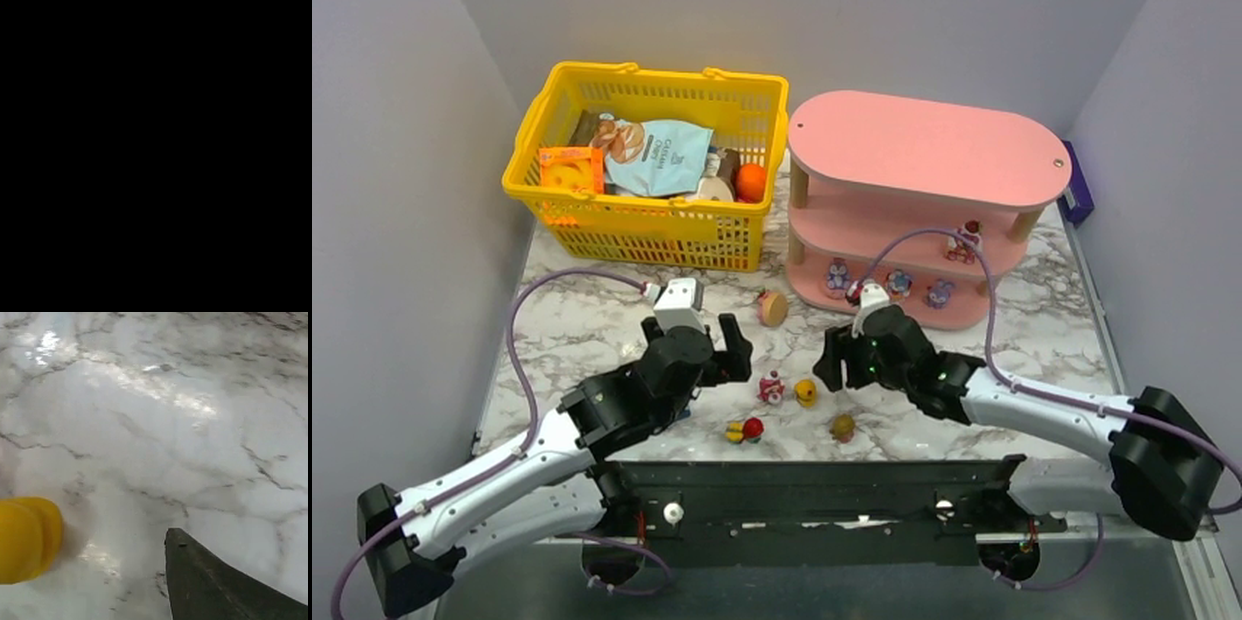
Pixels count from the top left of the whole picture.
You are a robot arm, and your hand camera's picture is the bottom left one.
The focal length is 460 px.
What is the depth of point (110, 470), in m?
0.22
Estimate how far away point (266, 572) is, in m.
0.20
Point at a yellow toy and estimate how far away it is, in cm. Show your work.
Position in the image: (14, 536)
Edges: (4, 499), (13, 583)
Apparent size = √((13 − 4)² + (583 − 499)²) = 84 px
Physical size ≈ 3.6 cm
Distance from the camera = focal length × physical size ÷ apparent size = 460 × 3.6 ÷ 84 = 19.7 cm
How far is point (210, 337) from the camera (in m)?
0.21
